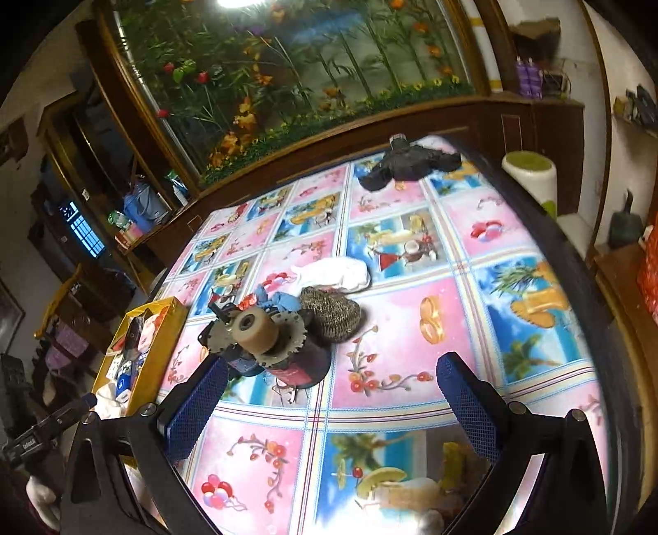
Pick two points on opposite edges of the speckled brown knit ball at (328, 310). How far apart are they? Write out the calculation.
Actual span ~ 5.0 cm
Opposite edges: (322, 340), (333, 293)
Span in pixels = sqrt((333 - 322)**2 + (340 - 293)**2) = 48 px
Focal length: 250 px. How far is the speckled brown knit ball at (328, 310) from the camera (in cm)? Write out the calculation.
Depth = focal length * actual span / span in pixels = 250 * 5.0 / 48 = 26.0 cm
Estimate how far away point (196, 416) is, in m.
0.07
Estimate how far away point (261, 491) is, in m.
0.17
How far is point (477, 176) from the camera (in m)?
0.37
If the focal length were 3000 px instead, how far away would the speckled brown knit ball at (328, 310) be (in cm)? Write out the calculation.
Depth = focal length * actual span / span in pixels = 3000 * 5.0 / 48 = 312.5 cm
